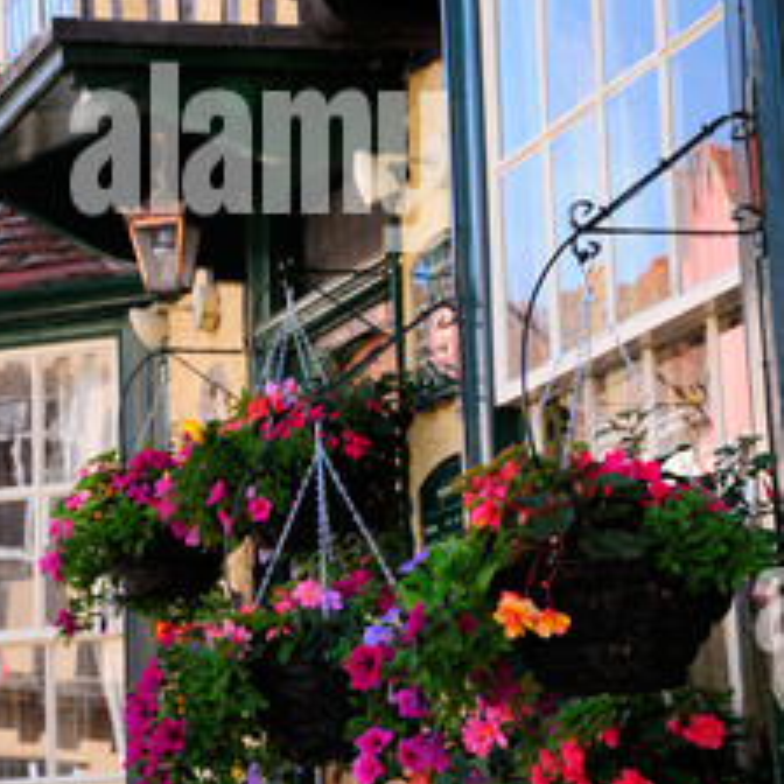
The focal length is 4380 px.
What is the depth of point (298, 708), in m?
11.281
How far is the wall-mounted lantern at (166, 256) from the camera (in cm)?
1444.5
